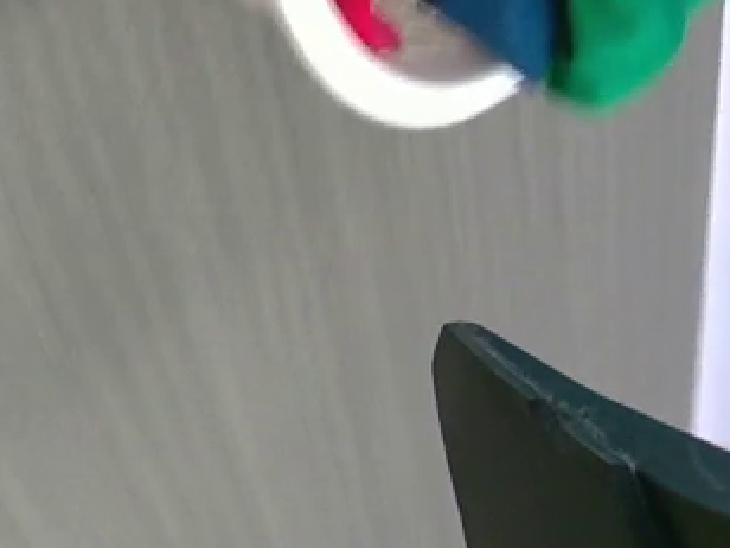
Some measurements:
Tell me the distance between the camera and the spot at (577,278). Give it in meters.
~0.550m
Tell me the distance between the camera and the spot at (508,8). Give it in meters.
~0.251m
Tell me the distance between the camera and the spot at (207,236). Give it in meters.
~0.335m
